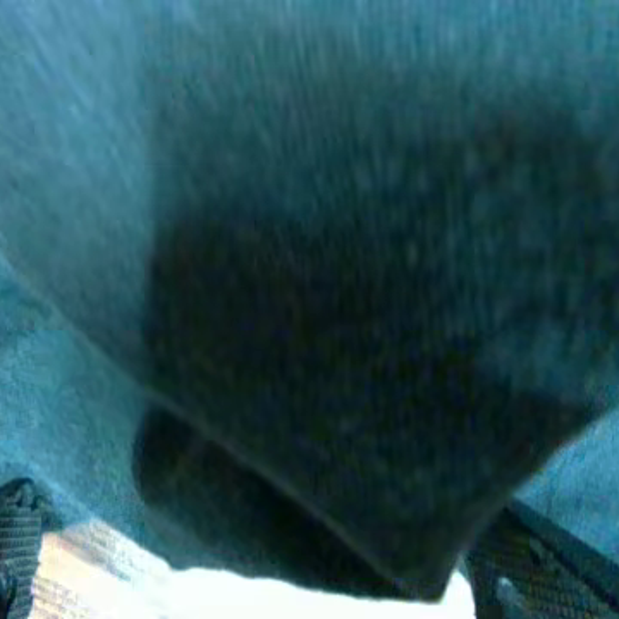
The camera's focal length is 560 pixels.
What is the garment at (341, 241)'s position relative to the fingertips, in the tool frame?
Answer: right 1.8 centimetres / up 3.6 centimetres / forward 3.3 centimetres
